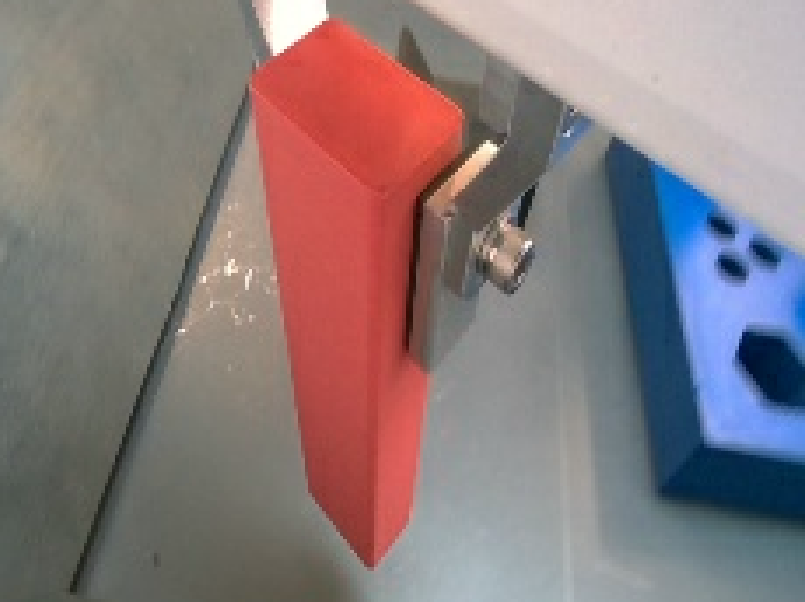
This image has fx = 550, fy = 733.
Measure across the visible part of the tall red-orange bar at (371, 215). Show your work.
Real span ≈ 14.3 cm
Edge pixels: (345, 27), (412, 509)
Span in the image = √((412 - 345)² + (509 - 27)²) = 487 px
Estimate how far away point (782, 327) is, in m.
0.307
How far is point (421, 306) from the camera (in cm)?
12.7
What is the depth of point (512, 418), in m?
0.332
